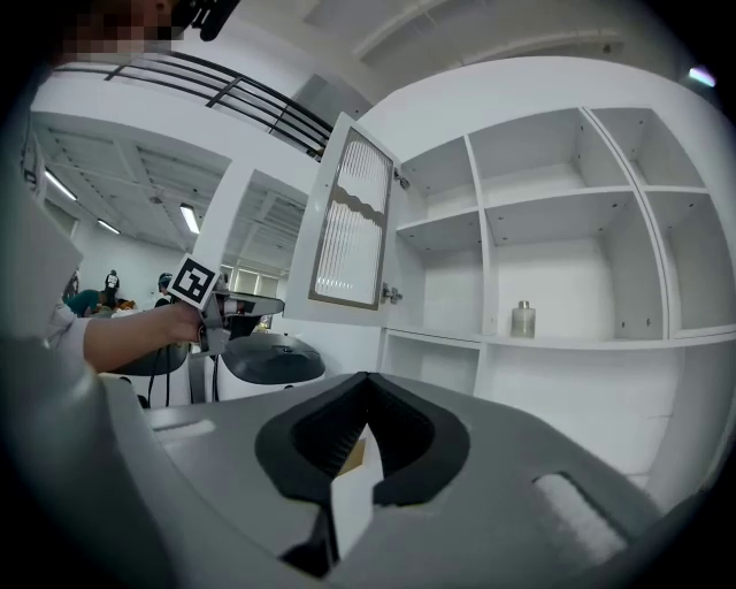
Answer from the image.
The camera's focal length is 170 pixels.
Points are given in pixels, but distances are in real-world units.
Determine the distance from the point at (273, 247) to the point at (242, 324). Round it.
Somewhere around 357 cm.
Estimate how far from the lens the point at (273, 247) is. Round it.
Close to 325 cm.
Could you figure out which of the point at (242, 324) and the point at (350, 144) is farther away?
That would be the point at (350, 144).
depth of the point at (231, 392)
Round it.
56 cm from the camera.
From where the camera stands, is the point at (239, 222) or the point at (465, 152) closer?
The point at (465, 152), I think.
How far off is the point at (237, 227) from whoever took this picture? Round it.
That's 240 cm.
